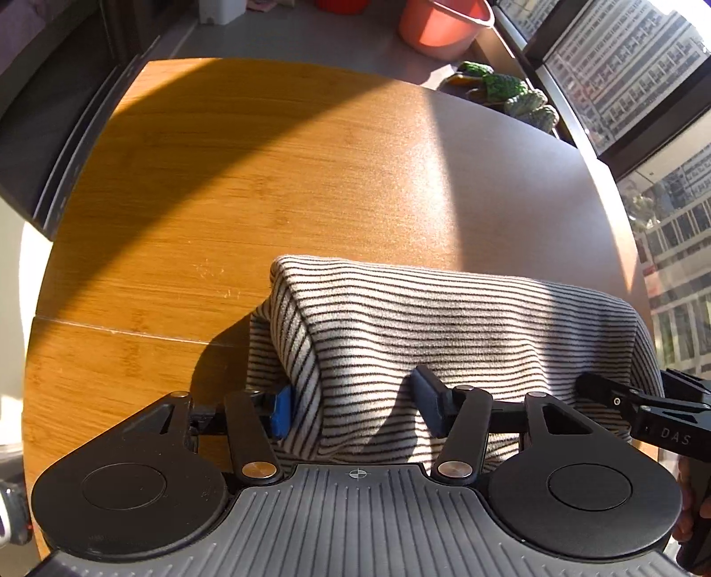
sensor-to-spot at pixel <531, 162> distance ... 11.0 inches.
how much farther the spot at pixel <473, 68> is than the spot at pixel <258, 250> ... 32.1 inches.
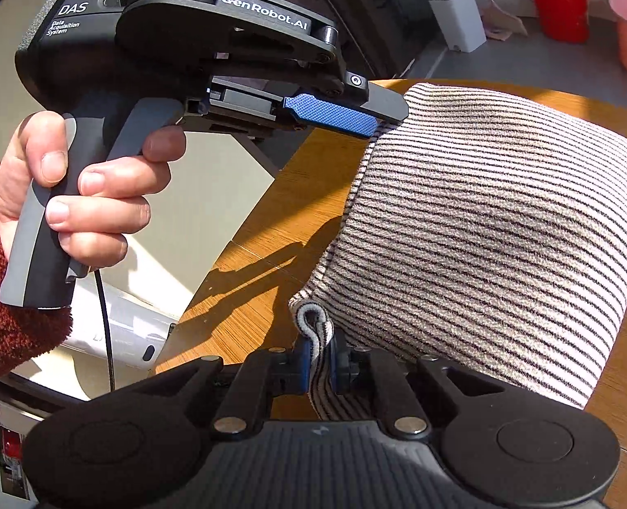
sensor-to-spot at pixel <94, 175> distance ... 3.8 inches.
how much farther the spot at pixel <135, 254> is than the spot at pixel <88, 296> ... 9.2 inches.
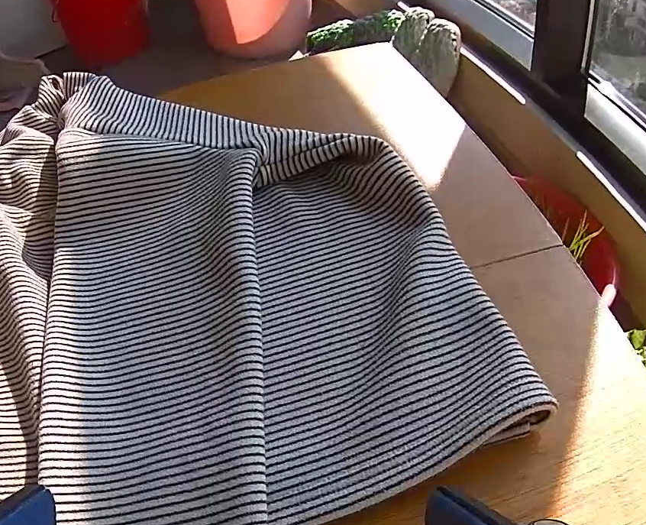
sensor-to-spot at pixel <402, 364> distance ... 9.5 inches.
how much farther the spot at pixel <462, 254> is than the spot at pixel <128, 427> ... 3.2 inches.
